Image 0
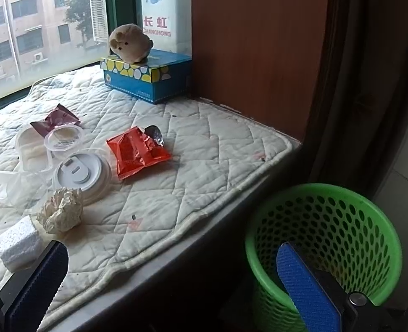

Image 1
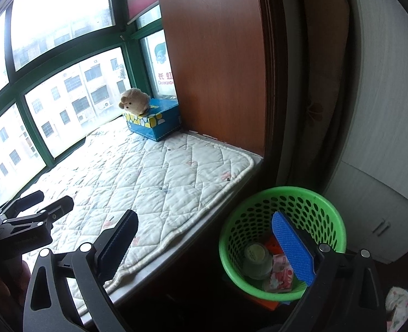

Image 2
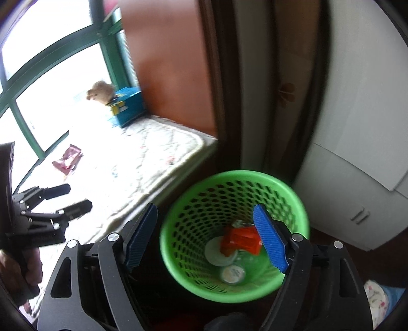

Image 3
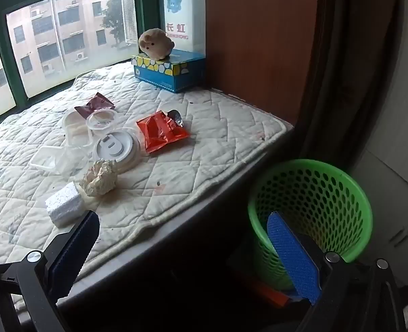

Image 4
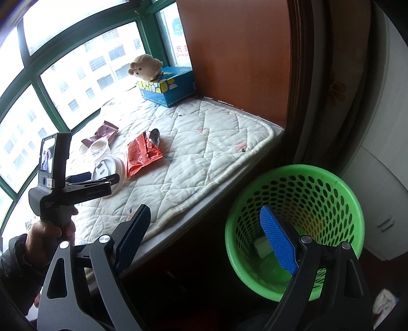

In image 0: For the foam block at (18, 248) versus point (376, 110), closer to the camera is the foam block at (18, 248).
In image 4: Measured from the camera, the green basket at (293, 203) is 361 millimeters away.
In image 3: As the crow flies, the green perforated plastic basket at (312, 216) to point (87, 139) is 601 millimeters.
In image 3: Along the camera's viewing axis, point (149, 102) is 530 millimeters out.
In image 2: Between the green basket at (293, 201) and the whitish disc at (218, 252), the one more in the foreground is the green basket.
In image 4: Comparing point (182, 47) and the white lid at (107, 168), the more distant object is point (182, 47).
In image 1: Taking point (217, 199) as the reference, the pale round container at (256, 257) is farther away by 68 millimeters.
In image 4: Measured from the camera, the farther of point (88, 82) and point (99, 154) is point (88, 82).
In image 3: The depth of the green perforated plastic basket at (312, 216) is 509 millimeters.
